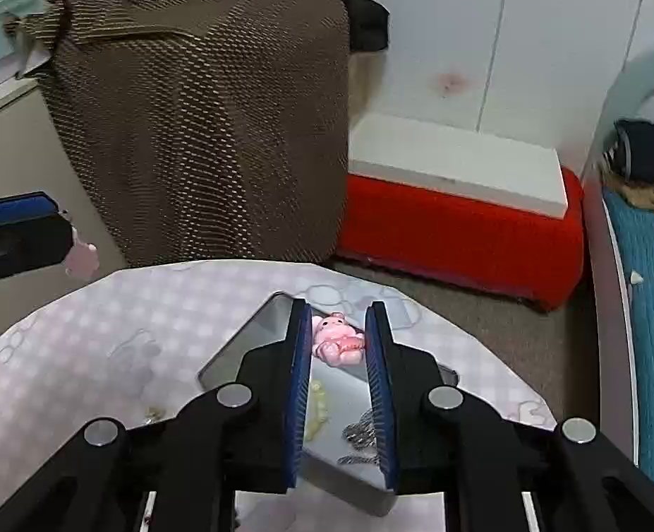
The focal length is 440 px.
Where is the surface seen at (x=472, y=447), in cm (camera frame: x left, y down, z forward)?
(-2.5, 3.3, 6.9)

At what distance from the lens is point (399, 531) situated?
0.825 ft

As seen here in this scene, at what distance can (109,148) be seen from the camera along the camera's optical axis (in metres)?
0.798

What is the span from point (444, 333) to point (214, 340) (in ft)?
0.646

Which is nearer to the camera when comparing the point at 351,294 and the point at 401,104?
the point at 351,294

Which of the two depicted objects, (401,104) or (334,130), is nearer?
(334,130)

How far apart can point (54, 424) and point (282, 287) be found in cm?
24.5

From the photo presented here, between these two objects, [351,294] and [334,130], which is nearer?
[351,294]

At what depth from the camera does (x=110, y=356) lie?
346mm

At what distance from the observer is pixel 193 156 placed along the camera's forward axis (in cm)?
66.5

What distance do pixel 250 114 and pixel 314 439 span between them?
55.2cm

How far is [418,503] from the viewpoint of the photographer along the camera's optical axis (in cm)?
26.6

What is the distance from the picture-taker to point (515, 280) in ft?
3.829

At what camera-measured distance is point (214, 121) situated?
0.627 m

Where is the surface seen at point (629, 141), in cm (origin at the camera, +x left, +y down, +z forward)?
(-77.6, -29.0, 88.4)

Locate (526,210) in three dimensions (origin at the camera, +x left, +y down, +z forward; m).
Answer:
(-0.518, -0.132, 1.043)

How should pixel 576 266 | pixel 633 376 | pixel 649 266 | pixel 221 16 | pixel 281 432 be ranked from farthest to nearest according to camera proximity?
1. pixel 576 266
2. pixel 649 266
3. pixel 633 376
4. pixel 221 16
5. pixel 281 432

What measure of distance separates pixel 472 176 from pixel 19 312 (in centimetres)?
117.4

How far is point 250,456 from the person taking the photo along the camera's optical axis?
0.241 ft

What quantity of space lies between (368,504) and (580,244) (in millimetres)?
1022

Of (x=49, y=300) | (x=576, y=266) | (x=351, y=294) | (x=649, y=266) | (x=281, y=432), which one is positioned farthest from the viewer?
(x=576, y=266)

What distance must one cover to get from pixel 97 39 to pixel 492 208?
982mm

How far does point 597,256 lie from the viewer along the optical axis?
97.1cm
